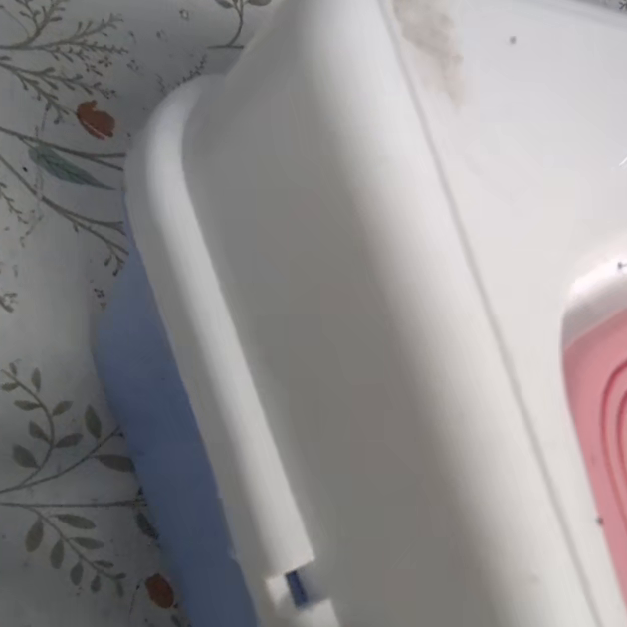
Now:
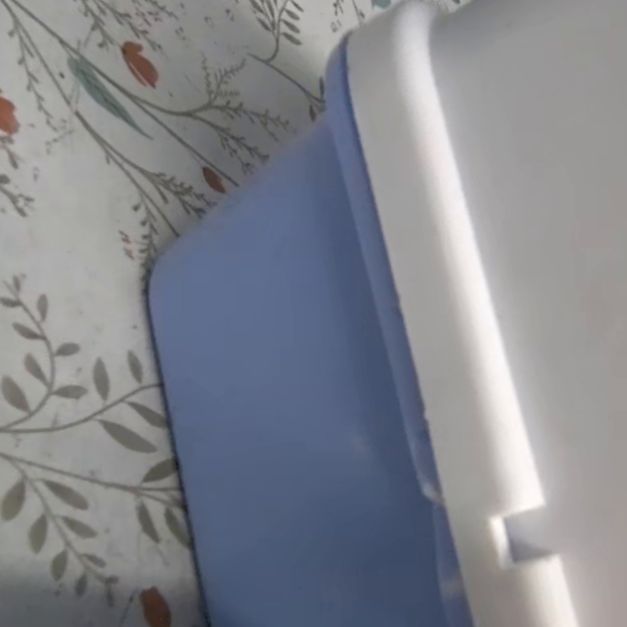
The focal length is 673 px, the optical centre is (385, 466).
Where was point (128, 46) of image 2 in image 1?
[83, 107]
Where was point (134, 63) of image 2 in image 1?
[90, 121]
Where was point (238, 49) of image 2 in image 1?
[197, 48]
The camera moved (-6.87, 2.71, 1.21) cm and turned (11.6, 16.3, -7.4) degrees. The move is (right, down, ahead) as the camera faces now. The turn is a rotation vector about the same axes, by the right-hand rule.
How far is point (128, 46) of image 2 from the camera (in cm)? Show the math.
Match in image 1: (83, 107)
Lens distortion: small, but non-square pixels can throw off triangulation
Depth ≈ 17.6 cm
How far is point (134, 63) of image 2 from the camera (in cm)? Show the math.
Match in image 1: (90, 121)
Lens distortion: small, but non-square pixels can throw off triangulation
Depth ≈ 17.7 cm
